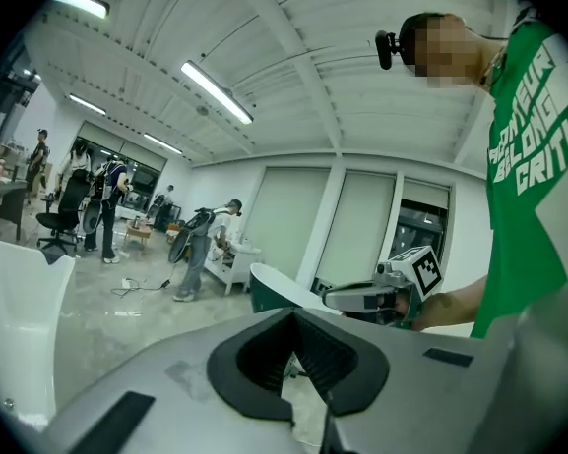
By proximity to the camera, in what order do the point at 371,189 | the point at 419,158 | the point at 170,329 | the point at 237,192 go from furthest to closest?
the point at 237,192
the point at 371,189
the point at 419,158
the point at 170,329

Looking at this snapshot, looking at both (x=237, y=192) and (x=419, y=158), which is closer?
(x=419, y=158)

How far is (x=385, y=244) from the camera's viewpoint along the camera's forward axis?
163.4 centimetres

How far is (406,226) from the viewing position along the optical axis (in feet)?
5.747

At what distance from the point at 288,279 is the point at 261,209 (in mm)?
1569

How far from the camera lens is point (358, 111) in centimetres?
148.9

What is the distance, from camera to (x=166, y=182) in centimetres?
429.7

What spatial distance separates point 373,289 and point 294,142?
9.587ft

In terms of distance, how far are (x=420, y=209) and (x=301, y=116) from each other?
7.173ft

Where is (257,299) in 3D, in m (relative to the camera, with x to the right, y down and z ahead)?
(-0.308, 0.822, 1.576)

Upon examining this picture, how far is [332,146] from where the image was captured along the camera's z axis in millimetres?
2167

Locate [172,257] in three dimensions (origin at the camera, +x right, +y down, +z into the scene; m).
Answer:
(-1.332, 0.353, 1.535)

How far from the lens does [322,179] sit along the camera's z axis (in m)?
2.511

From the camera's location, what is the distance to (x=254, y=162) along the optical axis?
3.332m

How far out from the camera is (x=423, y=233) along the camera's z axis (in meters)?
1.599

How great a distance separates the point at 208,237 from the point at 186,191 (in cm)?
432.2

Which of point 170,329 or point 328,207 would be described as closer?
point 170,329

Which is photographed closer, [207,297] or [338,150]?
[207,297]

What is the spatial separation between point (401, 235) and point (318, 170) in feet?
5.717

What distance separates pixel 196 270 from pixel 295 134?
258.6 cm

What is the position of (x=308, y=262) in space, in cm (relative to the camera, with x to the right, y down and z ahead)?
(36.2, 52.9, 213.0)

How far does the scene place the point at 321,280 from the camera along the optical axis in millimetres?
2148

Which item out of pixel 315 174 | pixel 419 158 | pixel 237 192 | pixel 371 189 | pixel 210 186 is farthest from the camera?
pixel 210 186
